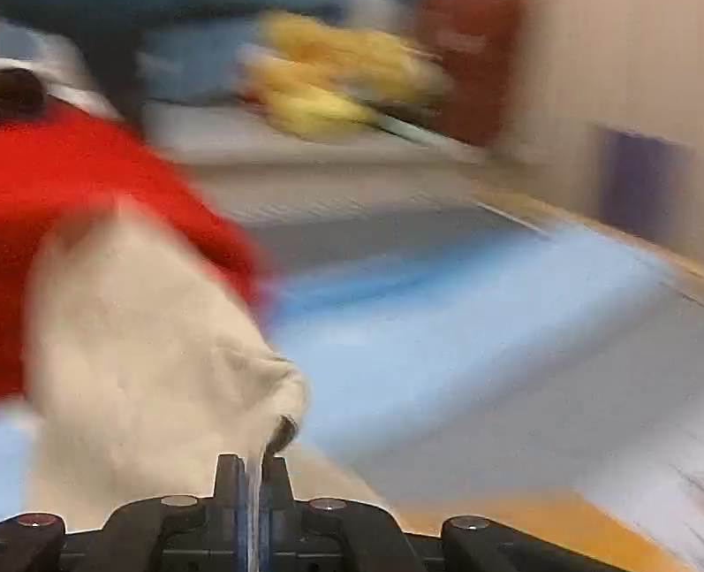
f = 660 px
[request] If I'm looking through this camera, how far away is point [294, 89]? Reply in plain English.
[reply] From where the picture was taken, point [294, 89] is about 1278 mm away.
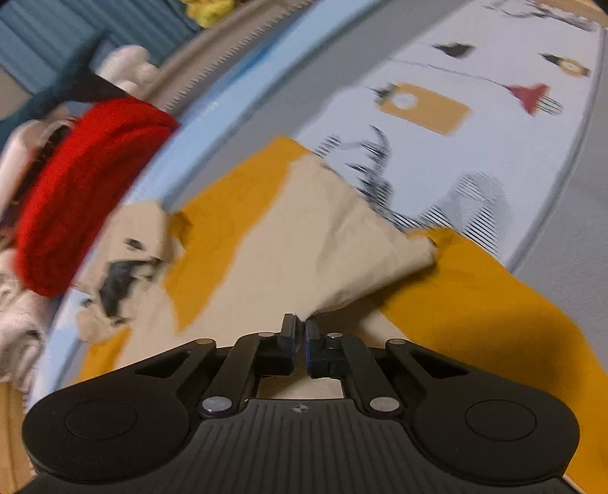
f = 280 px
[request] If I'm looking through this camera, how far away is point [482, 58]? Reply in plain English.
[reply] From where the picture was taken, point [482, 58] is about 262 mm away.
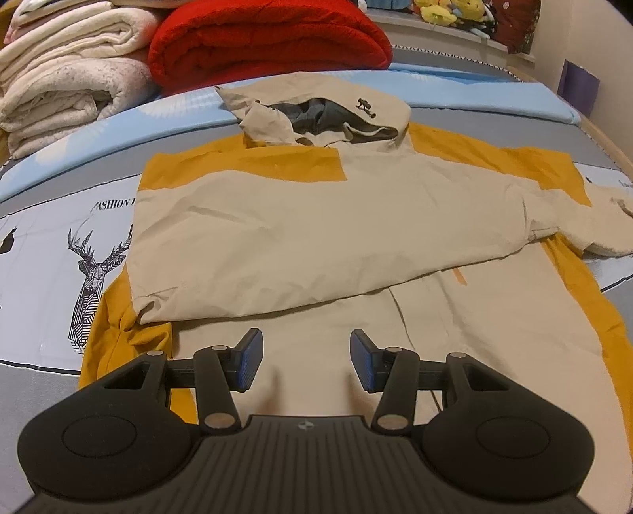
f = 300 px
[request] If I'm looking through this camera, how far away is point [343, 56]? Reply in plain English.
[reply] From where the picture was taken, point [343, 56] is about 552 mm away.
